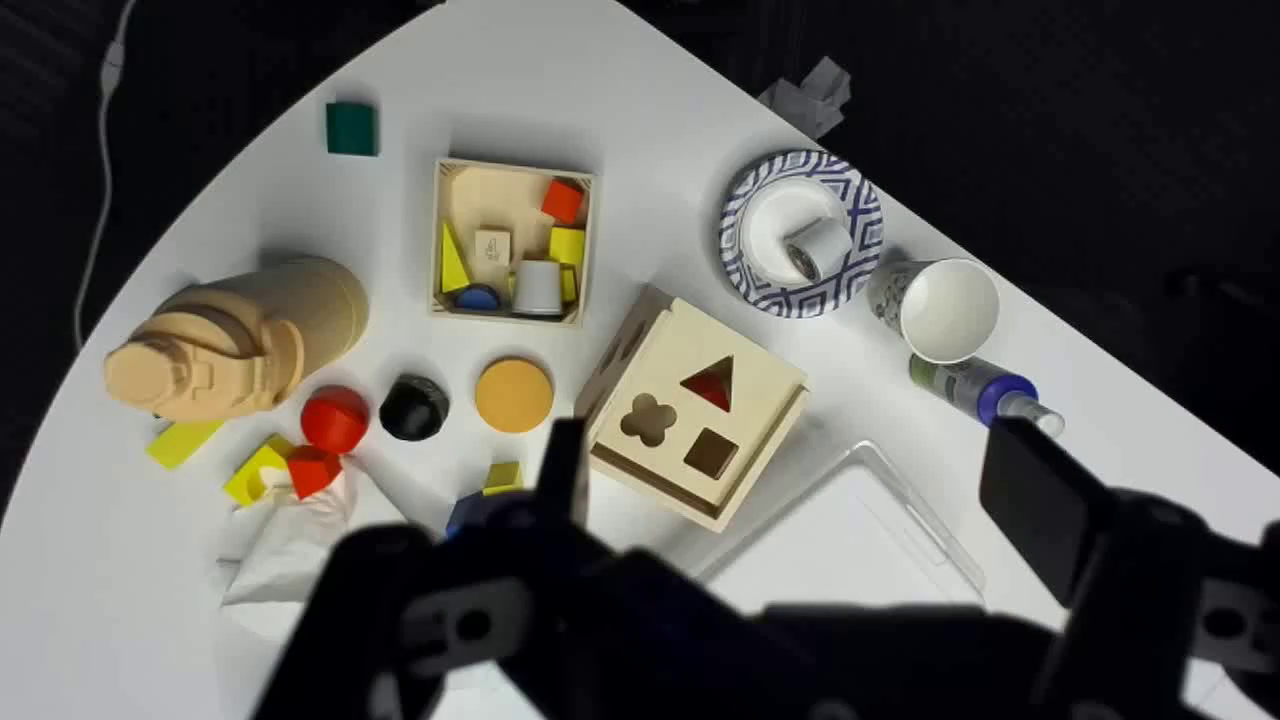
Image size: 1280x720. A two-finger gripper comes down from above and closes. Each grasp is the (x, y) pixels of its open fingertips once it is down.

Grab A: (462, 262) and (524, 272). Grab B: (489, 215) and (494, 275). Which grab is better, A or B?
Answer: B

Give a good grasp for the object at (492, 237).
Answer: [[484, 272], [508, 217]]

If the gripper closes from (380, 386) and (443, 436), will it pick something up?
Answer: Yes

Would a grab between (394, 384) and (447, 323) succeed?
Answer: No

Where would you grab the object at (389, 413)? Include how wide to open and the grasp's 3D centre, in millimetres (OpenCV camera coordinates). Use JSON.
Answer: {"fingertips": [[382, 384], [451, 429]], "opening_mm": 75, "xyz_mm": [-213, 42, 687]}

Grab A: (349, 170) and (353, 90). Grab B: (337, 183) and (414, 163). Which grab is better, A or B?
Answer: A

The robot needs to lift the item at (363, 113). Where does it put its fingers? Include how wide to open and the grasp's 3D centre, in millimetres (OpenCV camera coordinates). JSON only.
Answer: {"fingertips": [[322, 129], [391, 134]], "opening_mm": 57, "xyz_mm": [-249, -199, 634]}

